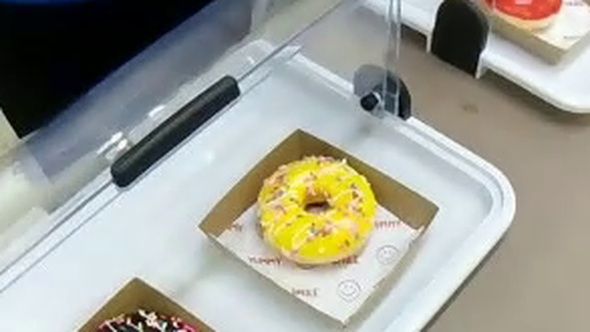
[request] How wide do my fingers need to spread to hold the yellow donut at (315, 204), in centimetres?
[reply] 9.1 cm.
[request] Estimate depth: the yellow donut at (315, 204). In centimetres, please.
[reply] 59.4 cm.
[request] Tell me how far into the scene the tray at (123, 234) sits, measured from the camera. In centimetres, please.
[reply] 60.1 cm.
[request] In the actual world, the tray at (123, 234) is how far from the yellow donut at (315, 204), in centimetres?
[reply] 16.0 cm.
